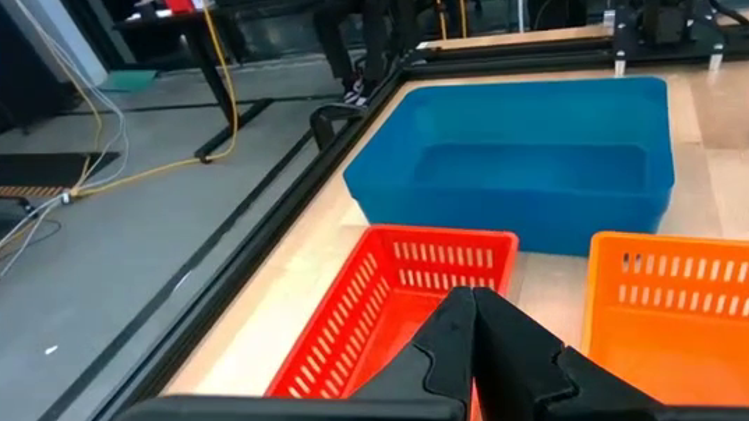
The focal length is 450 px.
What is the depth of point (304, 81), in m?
3.42
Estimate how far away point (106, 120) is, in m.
3.65
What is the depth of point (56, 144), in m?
3.43
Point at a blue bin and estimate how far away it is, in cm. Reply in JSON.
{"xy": [533, 161], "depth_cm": 46.3}
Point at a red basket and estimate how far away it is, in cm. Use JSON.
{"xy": [406, 265], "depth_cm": 34.1}
